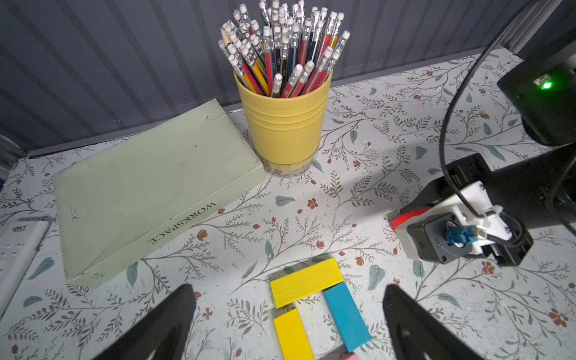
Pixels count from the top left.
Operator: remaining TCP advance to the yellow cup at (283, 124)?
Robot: 17.4 cm forward.
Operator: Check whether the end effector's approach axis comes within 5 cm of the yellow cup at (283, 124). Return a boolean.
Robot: True
